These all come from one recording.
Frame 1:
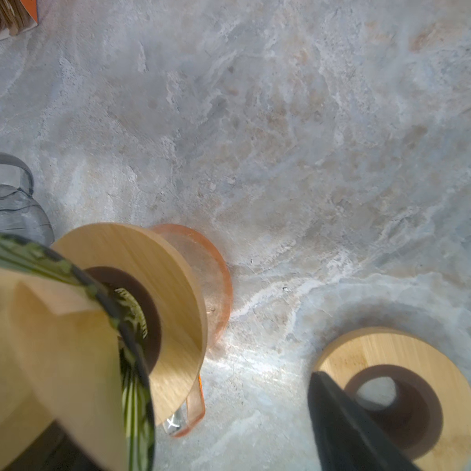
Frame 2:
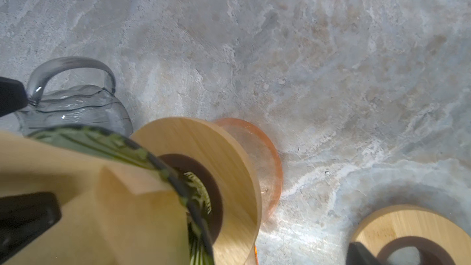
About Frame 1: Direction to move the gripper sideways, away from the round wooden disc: left.
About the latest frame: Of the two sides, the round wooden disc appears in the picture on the right.
